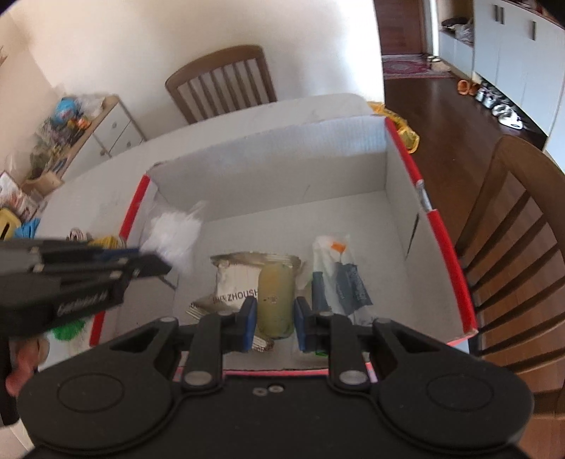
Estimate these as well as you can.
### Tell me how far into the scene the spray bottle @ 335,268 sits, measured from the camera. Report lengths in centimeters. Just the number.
21.2

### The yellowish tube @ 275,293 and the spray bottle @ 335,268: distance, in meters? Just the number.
0.085

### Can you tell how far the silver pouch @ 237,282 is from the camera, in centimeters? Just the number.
24.2

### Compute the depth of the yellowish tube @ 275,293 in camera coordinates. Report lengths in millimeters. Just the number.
143

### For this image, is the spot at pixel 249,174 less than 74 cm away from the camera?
yes

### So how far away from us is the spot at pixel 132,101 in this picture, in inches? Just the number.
42.6

